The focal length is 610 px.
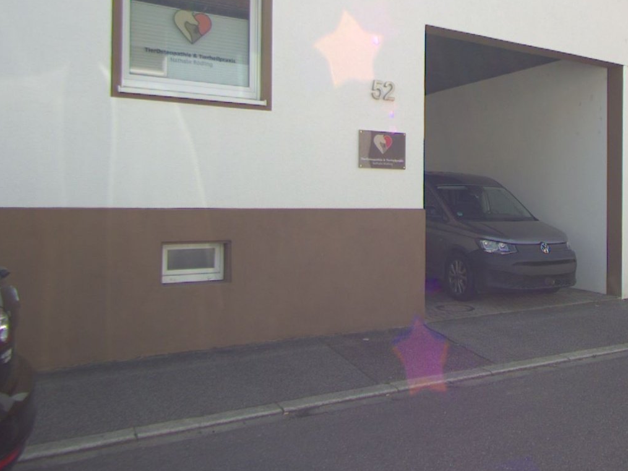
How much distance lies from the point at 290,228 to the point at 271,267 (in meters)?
0.42

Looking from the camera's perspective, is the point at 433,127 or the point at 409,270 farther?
the point at 433,127

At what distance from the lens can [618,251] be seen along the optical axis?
8.56 m

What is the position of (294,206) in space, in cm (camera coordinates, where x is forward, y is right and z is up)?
(633, -19, 29)

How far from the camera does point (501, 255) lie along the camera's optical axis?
7766mm

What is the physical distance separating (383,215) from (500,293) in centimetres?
269

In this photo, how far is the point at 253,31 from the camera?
20.5 ft

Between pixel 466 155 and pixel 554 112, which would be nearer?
pixel 554 112

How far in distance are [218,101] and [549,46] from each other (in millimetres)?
4673

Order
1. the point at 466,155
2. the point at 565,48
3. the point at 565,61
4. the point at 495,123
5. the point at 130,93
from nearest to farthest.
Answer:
the point at 130,93, the point at 565,48, the point at 565,61, the point at 495,123, the point at 466,155

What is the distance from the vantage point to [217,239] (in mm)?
6271

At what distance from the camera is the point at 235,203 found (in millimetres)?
6119

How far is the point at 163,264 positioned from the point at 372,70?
2.92 m

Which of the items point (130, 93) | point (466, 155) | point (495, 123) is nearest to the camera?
point (130, 93)

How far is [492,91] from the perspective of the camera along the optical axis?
11.1 metres

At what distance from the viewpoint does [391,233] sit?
680cm

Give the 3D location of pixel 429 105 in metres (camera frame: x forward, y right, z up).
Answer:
(13.04, 2.53, 2.73)

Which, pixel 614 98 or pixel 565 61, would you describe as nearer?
pixel 614 98

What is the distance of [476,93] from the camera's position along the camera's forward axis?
37.7 feet

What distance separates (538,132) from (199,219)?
6481 millimetres

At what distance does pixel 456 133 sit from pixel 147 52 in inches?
303

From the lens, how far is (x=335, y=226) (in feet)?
21.5

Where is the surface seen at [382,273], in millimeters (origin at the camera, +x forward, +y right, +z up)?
(6823, 767, -407)
